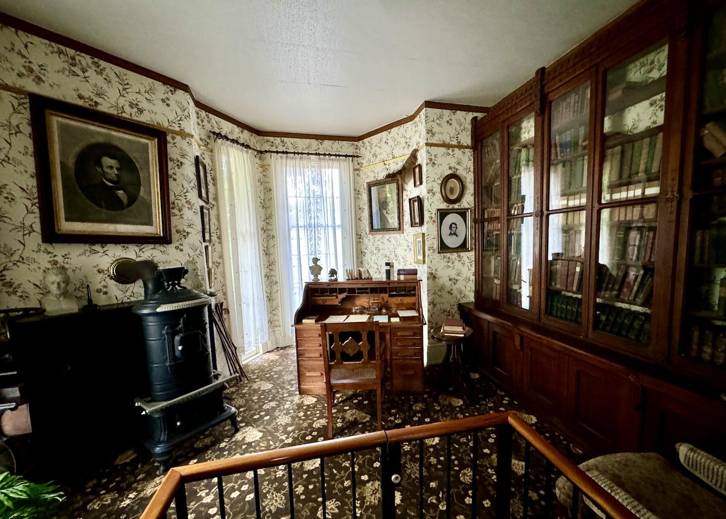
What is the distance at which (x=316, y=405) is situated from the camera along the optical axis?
2.63 meters

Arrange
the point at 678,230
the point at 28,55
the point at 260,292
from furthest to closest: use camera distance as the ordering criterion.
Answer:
the point at 260,292, the point at 28,55, the point at 678,230

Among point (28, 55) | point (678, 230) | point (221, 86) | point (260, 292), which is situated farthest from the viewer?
point (260, 292)

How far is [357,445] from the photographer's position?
1.02m

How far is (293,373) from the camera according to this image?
3.26 meters

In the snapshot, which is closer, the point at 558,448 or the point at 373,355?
the point at 558,448

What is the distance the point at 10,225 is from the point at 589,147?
4.05 metres

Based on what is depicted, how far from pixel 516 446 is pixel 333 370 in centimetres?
150

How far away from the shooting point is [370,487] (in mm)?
1726

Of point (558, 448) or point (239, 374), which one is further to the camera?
point (239, 374)

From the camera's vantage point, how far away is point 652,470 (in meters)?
1.28

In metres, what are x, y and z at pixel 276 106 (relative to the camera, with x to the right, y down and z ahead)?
(-1.00, -1.75, 3.08)

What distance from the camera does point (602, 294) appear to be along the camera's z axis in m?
1.95

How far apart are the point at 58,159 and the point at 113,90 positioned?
71 centimetres

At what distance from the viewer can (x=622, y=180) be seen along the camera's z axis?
1.82 m

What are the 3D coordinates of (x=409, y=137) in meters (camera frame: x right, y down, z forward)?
(0.59, -1.55, 3.42)

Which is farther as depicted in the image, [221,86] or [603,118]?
[221,86]

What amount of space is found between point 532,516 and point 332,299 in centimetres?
230

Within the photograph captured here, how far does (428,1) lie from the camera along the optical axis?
171 centimetres

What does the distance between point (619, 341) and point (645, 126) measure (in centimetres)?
140

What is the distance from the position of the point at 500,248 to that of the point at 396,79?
2.02m

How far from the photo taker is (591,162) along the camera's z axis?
6.40ft

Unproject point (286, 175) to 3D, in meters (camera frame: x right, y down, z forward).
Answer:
(-1.10, -1.20, 3.84)
